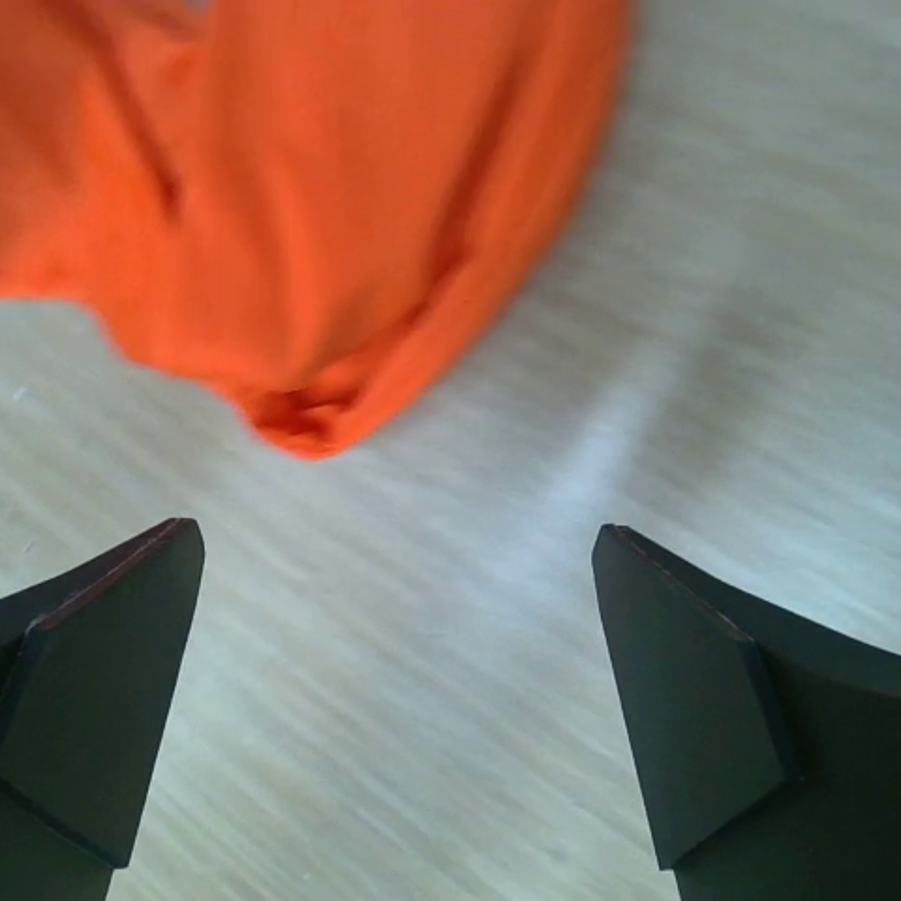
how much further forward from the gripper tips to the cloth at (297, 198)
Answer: Still 11.1 centimetres.
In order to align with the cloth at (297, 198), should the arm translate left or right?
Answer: The answer is left.
